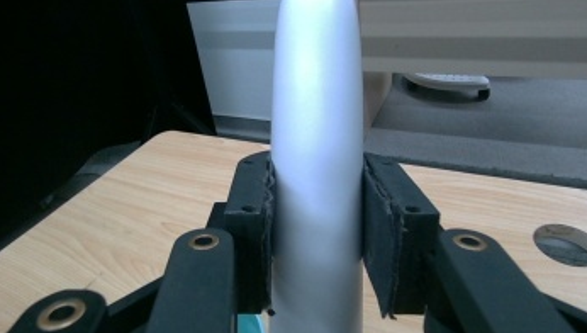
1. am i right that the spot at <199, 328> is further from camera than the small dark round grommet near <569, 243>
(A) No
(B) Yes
A
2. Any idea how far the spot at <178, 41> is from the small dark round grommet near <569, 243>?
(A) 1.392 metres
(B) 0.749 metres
A
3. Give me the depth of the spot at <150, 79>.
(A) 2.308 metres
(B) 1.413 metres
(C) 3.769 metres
B
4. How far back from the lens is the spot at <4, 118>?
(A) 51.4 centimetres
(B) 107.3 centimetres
B
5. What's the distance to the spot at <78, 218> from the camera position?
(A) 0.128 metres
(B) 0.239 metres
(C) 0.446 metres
C
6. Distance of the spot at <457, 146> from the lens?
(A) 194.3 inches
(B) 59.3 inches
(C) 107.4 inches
B
